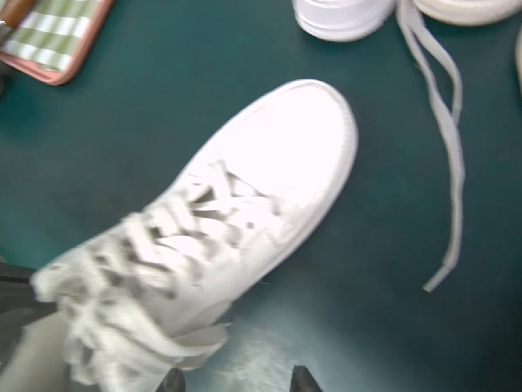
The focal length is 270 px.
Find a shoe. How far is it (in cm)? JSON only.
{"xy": [144, 288], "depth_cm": 13.6}
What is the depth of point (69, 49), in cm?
33.0
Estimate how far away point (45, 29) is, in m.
0.360
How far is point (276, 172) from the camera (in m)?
0.158
